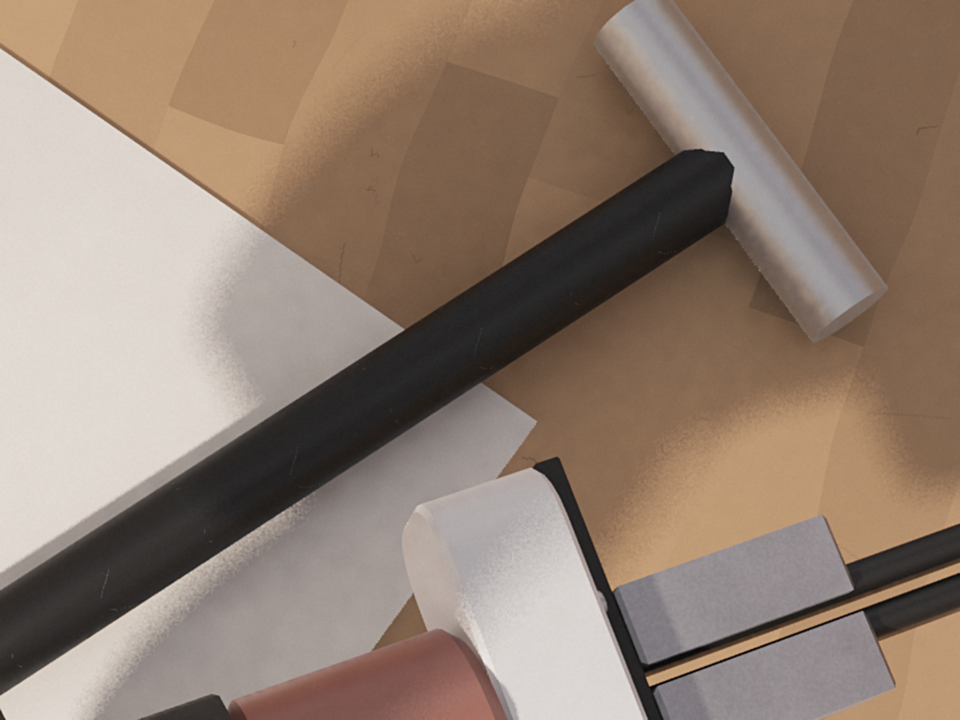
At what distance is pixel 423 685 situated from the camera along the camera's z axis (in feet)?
1.401

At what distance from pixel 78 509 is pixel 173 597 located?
3.8 cm

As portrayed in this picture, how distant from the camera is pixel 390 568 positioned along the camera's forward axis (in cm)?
62.2

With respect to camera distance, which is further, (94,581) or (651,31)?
(651,31)

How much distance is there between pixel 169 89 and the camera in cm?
66.0

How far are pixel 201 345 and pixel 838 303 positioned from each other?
18.4 centimetres

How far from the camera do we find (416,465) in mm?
630

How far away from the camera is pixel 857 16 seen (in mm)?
668

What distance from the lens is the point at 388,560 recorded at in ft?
2.044

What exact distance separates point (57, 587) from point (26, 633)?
0.015 meters

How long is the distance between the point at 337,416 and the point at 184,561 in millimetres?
58

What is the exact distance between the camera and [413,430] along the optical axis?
63.3 cm

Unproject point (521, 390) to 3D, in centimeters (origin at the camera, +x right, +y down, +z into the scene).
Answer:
(1.2, 0.9, 63.8)

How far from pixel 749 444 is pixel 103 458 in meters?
0.186

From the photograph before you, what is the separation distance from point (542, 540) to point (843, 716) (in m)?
0.206

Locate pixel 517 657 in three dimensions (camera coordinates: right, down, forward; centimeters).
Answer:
(0.7, 5.9, 43.2)

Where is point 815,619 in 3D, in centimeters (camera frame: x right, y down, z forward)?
(9.5, 7.4, 62.2)

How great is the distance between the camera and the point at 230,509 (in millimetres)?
602

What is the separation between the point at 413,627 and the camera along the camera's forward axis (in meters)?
0.620
